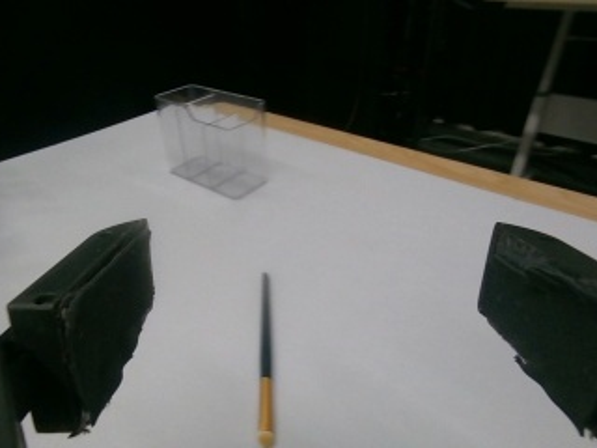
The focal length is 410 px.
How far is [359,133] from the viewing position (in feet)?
5.655

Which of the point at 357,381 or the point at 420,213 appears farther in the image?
the point at 420,213

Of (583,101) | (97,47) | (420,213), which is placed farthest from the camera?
(583,101)

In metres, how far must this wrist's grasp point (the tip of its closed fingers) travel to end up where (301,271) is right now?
0.257

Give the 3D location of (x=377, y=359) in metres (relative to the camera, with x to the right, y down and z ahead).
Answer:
(0.055, 0.096, 0.290)

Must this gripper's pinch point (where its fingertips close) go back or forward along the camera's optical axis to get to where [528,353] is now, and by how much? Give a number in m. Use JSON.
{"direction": "back", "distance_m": 0.031}

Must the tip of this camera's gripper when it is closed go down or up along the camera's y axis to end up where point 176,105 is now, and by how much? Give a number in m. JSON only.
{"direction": "up", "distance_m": 0.142}

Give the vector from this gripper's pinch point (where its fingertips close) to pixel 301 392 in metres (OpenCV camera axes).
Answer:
(-0.001, 0.105, 0.154)

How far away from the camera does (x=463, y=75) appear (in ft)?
7.022

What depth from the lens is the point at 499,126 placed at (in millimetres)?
2218

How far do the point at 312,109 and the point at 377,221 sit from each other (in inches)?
53.15

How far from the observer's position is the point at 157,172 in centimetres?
52.9

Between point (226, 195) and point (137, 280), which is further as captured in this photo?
point (226, 195)

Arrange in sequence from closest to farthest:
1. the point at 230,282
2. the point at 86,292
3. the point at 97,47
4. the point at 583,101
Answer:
the point at 86,292 → the point at 230,282 → the point at 97,47 → the point at 583,101

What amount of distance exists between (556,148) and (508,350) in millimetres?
2061

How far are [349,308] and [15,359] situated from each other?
0.938ft

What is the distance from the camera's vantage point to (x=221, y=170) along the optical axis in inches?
18.08

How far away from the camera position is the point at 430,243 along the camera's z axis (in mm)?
399

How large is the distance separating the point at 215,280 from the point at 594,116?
5.397 feet

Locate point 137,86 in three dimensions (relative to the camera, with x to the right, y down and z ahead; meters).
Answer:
(-0.500, -0.424, 1.223)

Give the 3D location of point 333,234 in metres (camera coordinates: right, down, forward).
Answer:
(0.034, 0.010, 0.414)

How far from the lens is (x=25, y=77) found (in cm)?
97.9

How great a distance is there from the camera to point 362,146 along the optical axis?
623mm

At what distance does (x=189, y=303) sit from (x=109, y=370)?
0.891 ft

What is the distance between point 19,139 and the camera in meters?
1.021

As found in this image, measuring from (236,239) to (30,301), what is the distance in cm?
34.9
